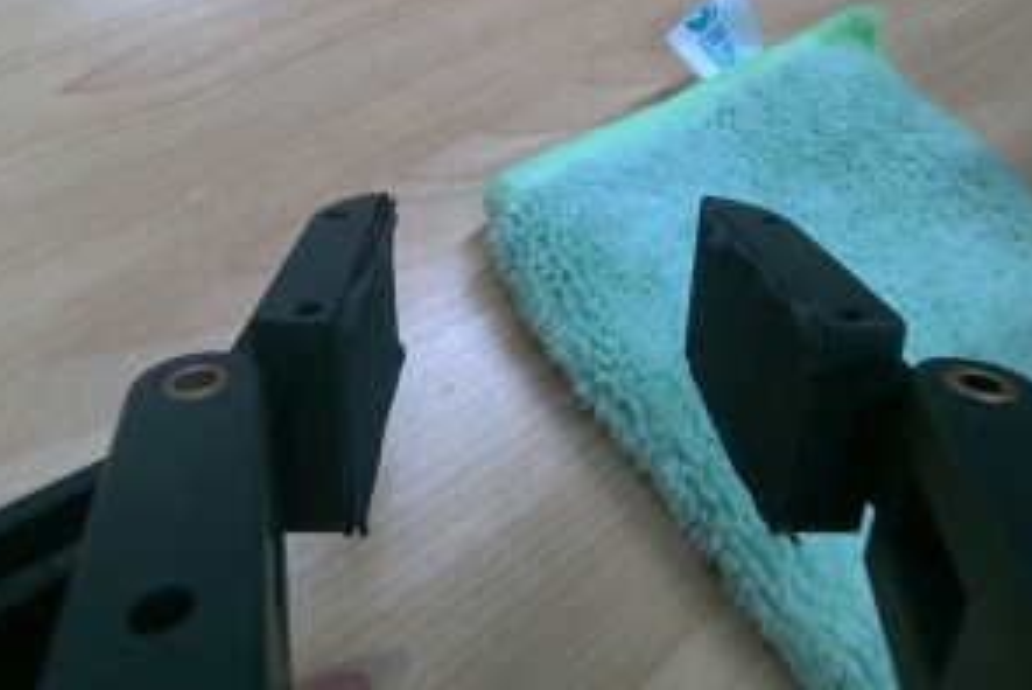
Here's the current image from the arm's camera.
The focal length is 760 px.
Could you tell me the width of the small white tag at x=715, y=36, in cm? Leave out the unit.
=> 2.0
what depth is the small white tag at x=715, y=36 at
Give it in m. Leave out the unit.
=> 0.180
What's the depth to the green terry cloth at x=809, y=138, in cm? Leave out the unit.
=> 17.3
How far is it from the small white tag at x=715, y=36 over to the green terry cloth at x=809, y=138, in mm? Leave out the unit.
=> 33
